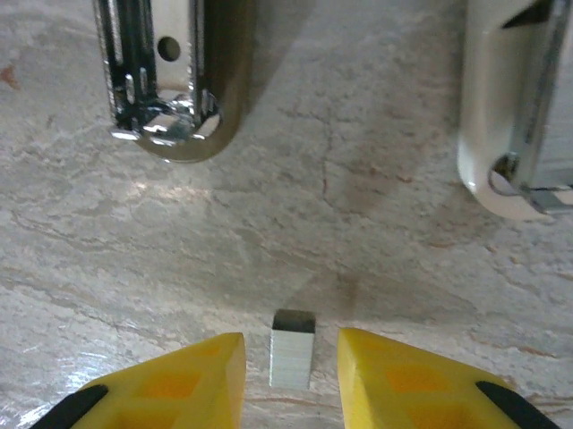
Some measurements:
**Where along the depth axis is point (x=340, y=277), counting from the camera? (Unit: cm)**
9.6 centimeters or so.

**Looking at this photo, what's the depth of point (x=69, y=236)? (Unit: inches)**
I'd say 3.8 inches.

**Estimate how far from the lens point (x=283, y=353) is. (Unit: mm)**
I'd say 110 millimeters.

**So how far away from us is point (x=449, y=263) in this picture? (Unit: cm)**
Around 9.0 centimeters.

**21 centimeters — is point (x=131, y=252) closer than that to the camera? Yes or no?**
yes

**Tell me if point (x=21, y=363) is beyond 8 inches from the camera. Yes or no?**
no

